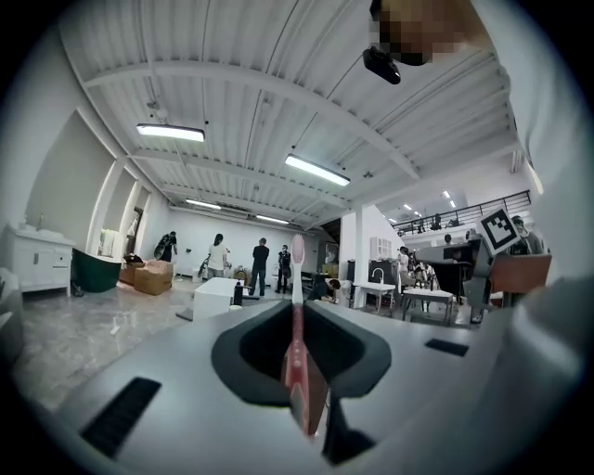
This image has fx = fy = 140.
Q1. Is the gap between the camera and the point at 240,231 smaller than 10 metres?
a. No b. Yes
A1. b

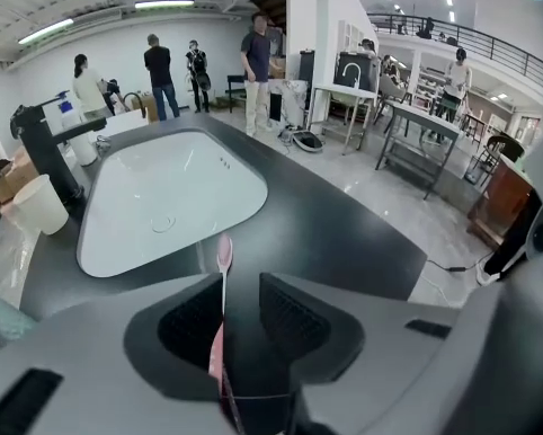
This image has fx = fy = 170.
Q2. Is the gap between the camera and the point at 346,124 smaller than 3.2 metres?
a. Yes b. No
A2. a

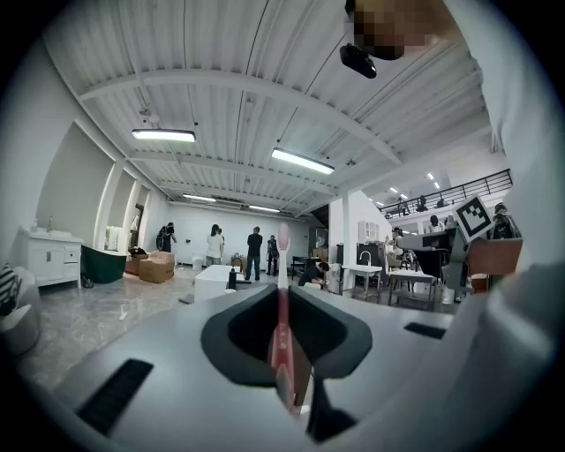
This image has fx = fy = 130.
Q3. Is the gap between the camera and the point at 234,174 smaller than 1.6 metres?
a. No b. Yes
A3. a

